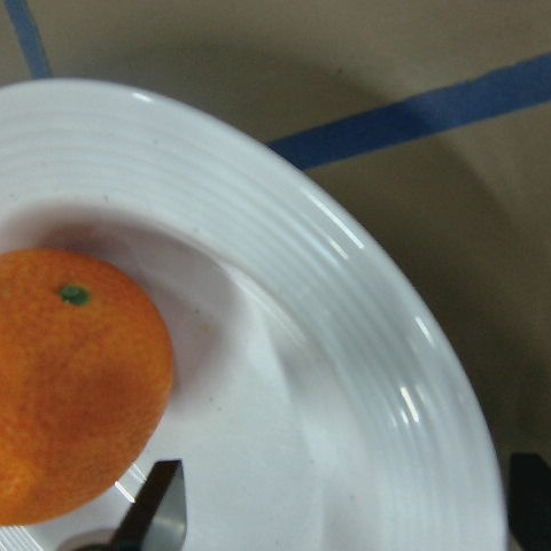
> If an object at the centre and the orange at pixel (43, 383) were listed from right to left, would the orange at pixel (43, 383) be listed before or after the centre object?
After.
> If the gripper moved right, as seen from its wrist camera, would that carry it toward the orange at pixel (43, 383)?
No.
